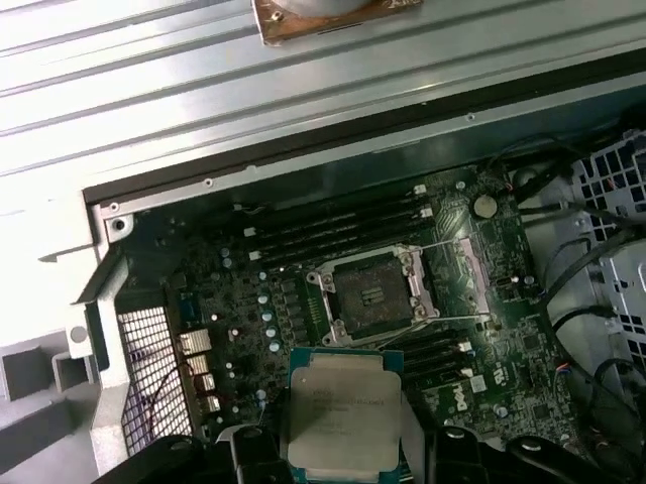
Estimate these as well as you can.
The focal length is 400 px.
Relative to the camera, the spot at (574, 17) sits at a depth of 377 millimeters.
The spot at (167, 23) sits 387 millimeters from the camera.
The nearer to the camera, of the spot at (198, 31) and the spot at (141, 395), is the spot at (141, 395).
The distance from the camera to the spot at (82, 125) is 382 millimeters.
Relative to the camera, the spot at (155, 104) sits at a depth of 382 millimeters.
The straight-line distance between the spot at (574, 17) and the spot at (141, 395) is 484 millimeters.
